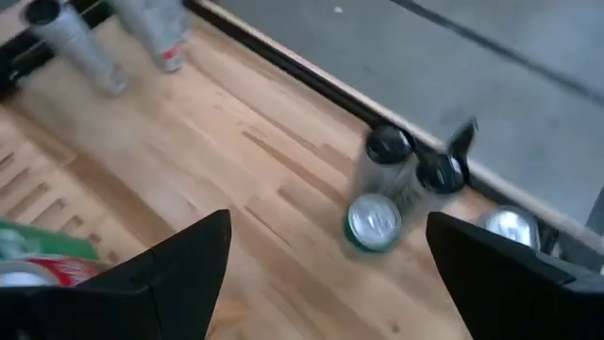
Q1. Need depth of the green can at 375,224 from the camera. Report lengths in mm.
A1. 311 millimeters

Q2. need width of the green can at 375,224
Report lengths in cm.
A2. 5.9 centimeters

